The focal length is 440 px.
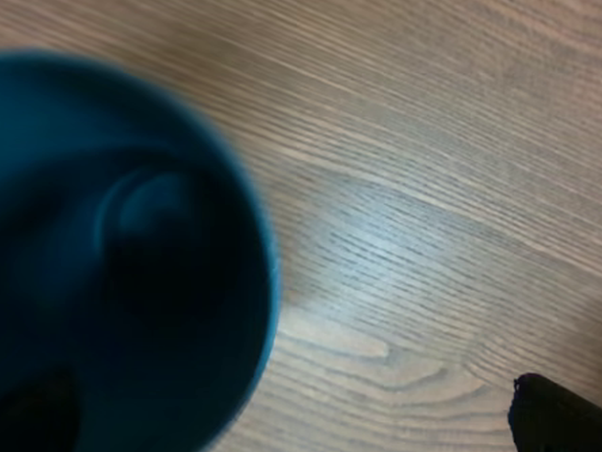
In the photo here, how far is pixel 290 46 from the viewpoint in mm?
255

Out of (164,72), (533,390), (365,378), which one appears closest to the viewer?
(533,390)

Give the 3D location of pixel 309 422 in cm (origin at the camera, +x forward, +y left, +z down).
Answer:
(26.6, -0.5, 12.0)

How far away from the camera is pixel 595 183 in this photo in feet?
0.91

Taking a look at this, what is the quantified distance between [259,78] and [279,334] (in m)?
0.15

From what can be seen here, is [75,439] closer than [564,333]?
Yes

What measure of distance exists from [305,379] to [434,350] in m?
0.08

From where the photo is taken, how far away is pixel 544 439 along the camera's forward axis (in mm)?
82

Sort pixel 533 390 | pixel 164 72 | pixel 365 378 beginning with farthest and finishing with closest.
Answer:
pixel 365 378 → pixel 164 72 → pixel 533 390

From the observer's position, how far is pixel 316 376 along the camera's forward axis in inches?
10.43

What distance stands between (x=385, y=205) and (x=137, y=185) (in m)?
0.14

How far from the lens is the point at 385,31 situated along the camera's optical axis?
0.26m

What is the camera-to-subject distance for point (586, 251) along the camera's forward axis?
28.0 centimetres

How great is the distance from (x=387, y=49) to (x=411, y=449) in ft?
0.81

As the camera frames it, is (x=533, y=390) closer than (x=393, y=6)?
Yes

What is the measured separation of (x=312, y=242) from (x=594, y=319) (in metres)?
0.19

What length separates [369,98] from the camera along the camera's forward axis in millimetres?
261

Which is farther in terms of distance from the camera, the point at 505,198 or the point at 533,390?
the point at 505,198

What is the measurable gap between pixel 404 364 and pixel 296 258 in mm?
95

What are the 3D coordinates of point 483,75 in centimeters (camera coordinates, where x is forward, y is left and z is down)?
(26.8, -11.1, -9.1)

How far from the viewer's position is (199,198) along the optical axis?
9.60 inches

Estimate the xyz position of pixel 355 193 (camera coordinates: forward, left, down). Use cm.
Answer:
(26.3, -3.3, -1.9)

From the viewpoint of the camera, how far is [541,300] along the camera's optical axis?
0.912 ft
